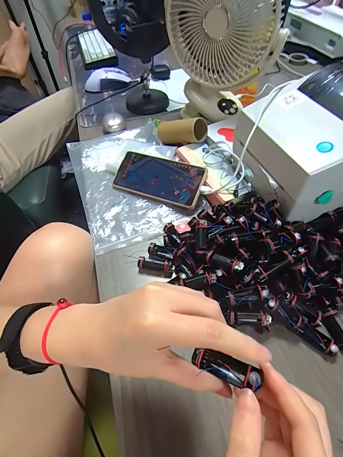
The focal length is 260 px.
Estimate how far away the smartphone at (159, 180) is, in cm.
44.7
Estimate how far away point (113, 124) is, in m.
0.57
